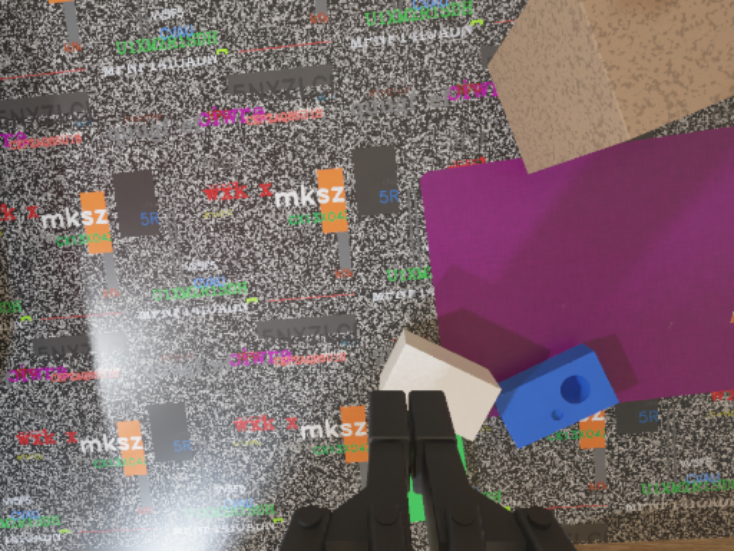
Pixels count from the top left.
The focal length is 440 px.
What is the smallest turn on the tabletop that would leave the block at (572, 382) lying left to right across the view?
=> ~28 deg
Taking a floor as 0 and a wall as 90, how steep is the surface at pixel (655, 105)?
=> ~0 deg
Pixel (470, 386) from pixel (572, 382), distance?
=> ~4 in
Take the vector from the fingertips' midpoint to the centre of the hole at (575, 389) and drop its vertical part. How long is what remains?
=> ~7 in
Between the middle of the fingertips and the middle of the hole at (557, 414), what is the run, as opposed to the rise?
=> ~7 in
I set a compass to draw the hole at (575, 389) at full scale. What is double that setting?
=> ~1 in
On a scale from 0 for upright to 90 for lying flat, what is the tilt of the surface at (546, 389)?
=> ~90 deg
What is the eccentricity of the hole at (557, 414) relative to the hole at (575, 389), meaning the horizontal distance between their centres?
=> ~1 in
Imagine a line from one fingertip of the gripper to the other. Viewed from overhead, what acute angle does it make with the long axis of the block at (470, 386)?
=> ~26 deg
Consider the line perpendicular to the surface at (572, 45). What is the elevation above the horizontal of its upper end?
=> ~0 deg
